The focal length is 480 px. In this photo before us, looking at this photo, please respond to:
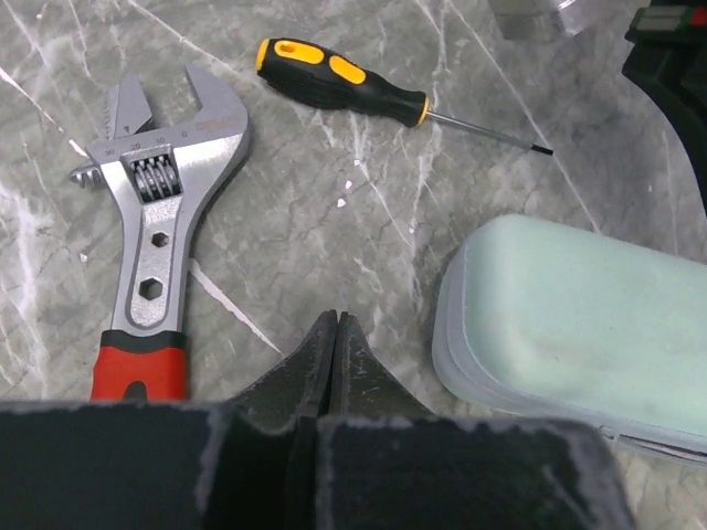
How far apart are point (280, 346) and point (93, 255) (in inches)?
3.31

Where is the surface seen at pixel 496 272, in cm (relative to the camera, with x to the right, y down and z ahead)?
(5.1, 0.3, 16.8)

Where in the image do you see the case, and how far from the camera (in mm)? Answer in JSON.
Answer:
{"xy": [622, 320], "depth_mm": 169}

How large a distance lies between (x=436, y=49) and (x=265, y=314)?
0.18 meters

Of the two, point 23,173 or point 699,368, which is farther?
point 23,173

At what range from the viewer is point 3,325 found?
179 mm

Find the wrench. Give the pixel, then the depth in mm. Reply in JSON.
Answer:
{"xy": [158, 199], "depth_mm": 196}

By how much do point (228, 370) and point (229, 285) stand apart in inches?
1.39

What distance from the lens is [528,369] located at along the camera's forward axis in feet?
0.51

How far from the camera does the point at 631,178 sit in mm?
267

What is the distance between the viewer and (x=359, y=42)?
0.26 m

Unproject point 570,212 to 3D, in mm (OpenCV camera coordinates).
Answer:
(115, -28, 250)

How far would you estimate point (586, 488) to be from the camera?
0.03 metres

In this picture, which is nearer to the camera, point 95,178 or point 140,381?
point 140,381

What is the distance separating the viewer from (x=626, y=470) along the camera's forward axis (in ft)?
0.68

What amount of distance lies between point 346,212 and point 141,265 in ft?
0.30

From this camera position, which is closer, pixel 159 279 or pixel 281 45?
pixel 159 279

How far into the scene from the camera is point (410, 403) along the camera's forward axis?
0.258 ft

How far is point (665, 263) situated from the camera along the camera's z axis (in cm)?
18.3
